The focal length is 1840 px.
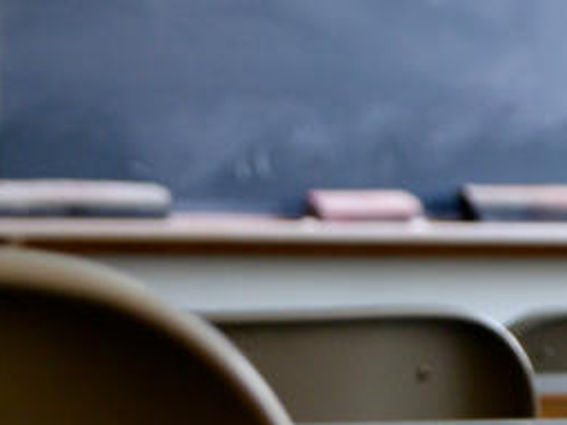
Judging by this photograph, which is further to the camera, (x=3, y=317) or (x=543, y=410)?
(x=543, y=410)

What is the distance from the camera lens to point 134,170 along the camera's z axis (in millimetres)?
3773

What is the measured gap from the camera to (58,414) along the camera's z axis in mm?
612

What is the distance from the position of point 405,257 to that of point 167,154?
0.57m

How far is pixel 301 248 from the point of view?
383 centimetres

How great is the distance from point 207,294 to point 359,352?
2.11 meters

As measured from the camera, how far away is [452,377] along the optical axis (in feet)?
5.75

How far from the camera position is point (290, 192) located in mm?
3839

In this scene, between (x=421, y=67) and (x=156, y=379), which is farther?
(x=421, y=67)

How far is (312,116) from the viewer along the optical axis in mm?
3863

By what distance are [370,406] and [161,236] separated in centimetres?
191

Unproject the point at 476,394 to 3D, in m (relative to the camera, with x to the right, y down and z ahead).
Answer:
(0.18, 0.17, 1.74)

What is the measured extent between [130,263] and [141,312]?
3269 mm

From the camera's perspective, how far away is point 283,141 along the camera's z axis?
12.6 feet

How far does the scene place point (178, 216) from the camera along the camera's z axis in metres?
3.78

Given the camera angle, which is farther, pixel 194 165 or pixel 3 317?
pixel 194 165

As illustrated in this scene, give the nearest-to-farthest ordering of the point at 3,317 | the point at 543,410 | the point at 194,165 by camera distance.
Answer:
the point at 3,317
the point at 543,410
the point at 194,165

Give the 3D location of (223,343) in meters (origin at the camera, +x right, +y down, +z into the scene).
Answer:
(-0.02, 0.04, 0.59)

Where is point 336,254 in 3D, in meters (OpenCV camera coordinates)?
(0.11, 0.09, 3.89)

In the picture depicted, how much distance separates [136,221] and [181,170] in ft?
0.64

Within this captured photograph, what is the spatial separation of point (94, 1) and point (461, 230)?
88 centimetres

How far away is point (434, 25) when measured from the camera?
155 inches

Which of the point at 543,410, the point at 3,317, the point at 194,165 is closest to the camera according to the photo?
the point at 3,317
